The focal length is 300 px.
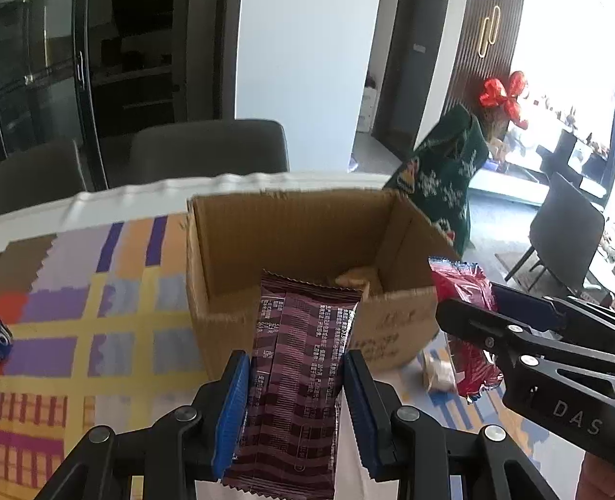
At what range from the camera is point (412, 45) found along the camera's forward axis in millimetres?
2704

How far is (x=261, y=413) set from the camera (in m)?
0.10

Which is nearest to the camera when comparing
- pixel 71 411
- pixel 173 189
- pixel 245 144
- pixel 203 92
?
pixel 71 411

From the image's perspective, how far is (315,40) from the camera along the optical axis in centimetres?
109.6

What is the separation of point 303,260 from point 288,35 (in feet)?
3.87

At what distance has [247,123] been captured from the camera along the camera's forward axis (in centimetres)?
65.1

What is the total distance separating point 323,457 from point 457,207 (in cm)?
42.2

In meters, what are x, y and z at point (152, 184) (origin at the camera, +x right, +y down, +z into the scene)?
(-0.341, -0.154, 0.592)

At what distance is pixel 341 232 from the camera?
0.35 metres

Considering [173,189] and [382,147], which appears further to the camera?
[382,147]

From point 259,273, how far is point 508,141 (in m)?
3.02

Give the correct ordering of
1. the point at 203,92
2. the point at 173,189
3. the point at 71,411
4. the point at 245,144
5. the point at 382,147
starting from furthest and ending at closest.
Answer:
the point at 382,147 → the point at 203,92 → the point at 245,144 → the point at 173,189 → the point at 71,411

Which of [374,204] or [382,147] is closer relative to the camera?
[374,204]

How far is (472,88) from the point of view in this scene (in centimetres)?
206.4

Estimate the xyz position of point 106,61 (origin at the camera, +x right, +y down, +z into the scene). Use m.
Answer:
(-2.235, -2.252, 2.331)

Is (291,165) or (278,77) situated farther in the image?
(291,165)

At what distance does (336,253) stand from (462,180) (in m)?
0.23

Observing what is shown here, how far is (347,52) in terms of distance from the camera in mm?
1161

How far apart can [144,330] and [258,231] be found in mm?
188

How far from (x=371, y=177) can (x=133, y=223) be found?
0.55 meters

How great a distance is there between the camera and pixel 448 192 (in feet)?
1.36

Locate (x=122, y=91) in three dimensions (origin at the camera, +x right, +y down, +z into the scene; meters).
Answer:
(-1.941, -1.780, 2.428)

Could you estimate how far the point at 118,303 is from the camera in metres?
0.34
